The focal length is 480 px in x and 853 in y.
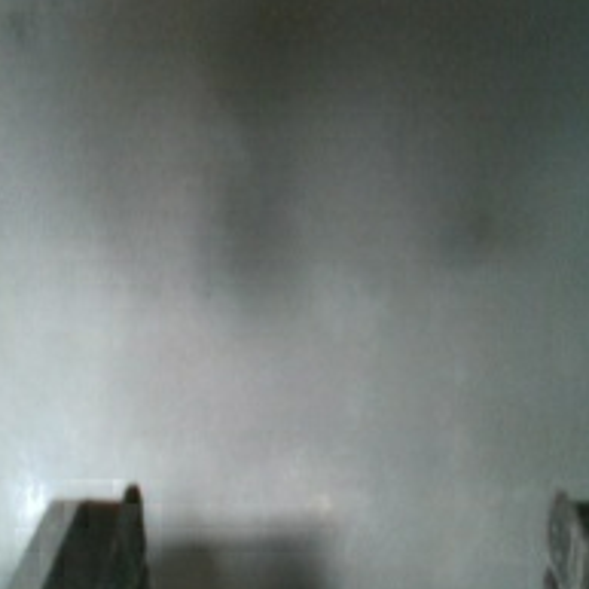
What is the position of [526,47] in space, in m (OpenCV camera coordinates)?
(0.049, -0.029, 0.099)

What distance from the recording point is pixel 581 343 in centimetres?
11.3

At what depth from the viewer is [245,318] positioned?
0.109 m

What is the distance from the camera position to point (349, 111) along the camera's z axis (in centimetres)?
10.1

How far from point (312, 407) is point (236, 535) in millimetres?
27

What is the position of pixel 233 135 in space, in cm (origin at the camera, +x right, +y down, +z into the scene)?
(-1.3, -1.9, 10.1)

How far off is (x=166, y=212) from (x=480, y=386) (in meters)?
0.076

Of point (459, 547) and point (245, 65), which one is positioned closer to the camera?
point (245, 65)

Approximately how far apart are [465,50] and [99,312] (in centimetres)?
8.5

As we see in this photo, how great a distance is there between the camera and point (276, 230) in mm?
105

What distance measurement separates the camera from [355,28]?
0.098 metres

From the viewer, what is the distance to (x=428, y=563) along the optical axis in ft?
0.404

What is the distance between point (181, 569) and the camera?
121 mm

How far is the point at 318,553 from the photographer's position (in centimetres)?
12.1

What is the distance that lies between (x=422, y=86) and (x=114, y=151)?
6.5 centimetres

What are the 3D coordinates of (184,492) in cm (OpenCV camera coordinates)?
(-2.6, 2.7, 11.7)

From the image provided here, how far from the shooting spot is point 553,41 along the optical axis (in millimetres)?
99

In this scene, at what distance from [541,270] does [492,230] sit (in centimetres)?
1.3

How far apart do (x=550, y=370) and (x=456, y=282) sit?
0.091 ft
